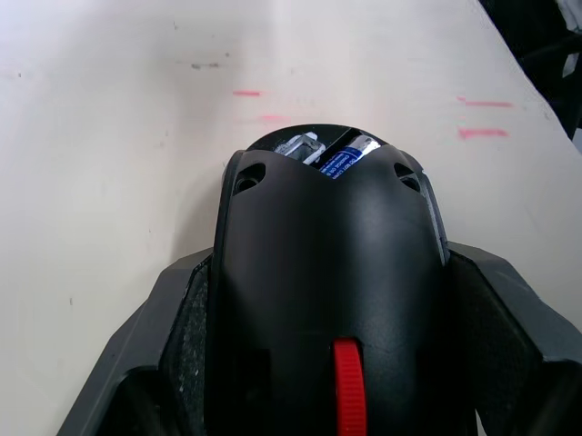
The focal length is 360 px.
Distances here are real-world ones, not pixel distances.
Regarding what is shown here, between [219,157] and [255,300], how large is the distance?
0.071 m

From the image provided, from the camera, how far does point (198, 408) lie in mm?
69

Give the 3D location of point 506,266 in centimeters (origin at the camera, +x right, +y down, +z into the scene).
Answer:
(4.7, 1.1, 7.7)

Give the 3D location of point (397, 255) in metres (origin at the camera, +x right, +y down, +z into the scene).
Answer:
(0.025, 0.009, 0.083)

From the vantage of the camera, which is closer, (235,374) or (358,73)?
(235,374)

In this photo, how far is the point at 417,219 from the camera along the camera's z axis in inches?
3.59

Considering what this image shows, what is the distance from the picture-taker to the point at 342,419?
2.47 inches

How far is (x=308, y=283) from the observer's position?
3.10 inches

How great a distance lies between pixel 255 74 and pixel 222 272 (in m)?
0.113

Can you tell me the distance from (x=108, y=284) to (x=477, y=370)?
0.313ft

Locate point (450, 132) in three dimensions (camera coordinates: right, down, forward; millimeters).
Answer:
(66, -35, 146)

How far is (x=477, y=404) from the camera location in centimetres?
7.2

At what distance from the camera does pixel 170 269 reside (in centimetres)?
8.0

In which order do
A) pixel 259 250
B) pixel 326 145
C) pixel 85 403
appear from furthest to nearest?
pixel 326 145
pixel 259 250
pixel 85 403

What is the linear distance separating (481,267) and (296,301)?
0.134ft

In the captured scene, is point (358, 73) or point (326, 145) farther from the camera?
point (358, 73)

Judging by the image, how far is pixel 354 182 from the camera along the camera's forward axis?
95mm

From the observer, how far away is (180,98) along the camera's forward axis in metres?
0.151

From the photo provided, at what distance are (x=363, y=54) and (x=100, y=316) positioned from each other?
161mm

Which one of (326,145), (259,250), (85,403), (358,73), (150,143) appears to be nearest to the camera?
(85,403)

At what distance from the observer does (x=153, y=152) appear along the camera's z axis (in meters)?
0.132

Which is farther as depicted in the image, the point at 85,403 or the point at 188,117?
the point at 188,117

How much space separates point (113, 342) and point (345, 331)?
44mm
